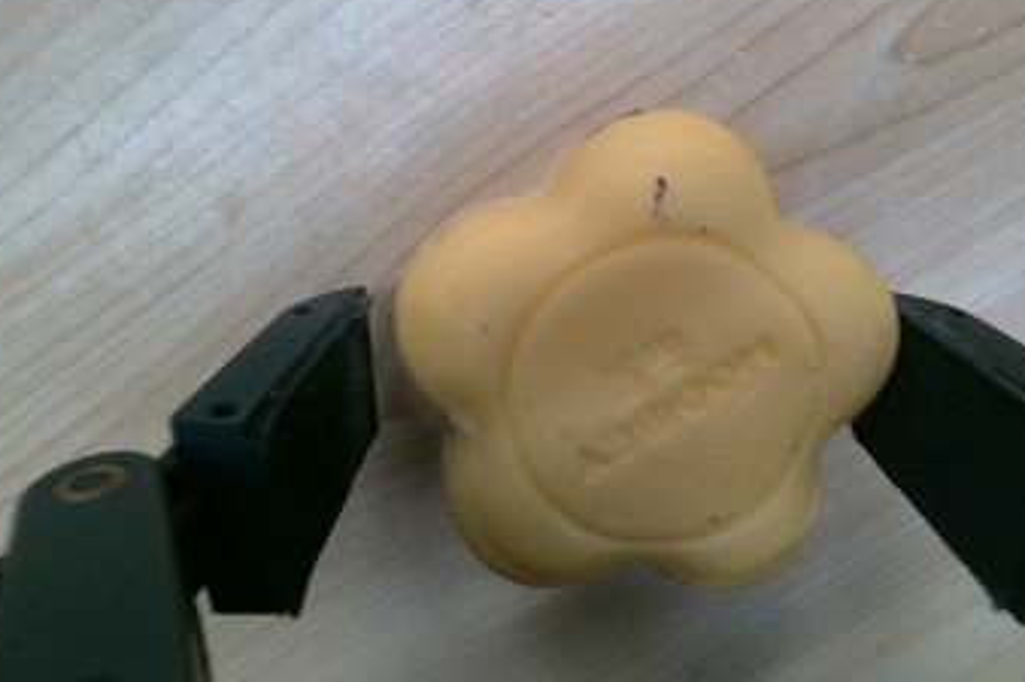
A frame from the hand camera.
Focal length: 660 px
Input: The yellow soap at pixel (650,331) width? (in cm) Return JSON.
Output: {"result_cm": 5.2}
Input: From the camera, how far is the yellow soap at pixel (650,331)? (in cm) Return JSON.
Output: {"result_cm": 6.7}
